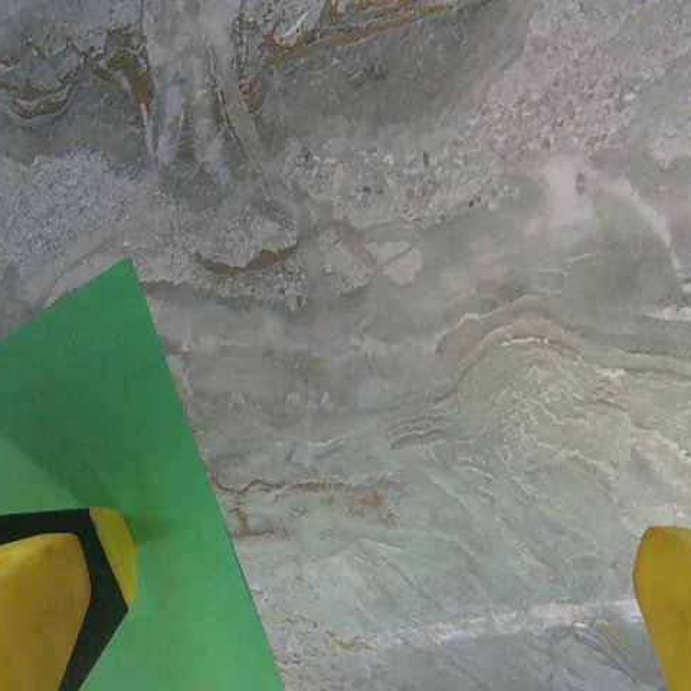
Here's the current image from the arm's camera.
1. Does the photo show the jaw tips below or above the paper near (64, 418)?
Below.
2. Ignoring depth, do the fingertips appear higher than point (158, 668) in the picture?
Yes.
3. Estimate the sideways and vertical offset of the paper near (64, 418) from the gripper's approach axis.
Left by 119 millimeters and down by 51 millimeters.
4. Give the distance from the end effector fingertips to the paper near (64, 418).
Around 179 millimeters.
